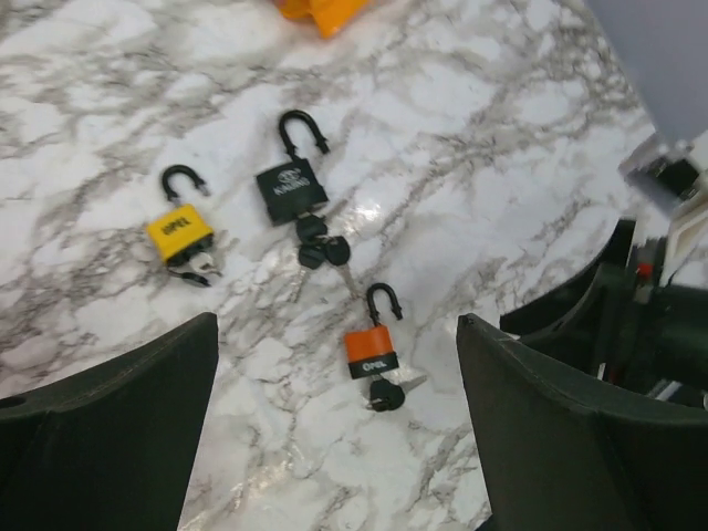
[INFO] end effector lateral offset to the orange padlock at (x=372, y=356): right: 2.0 cm
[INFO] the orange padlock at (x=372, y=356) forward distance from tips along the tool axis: 11.3 cm
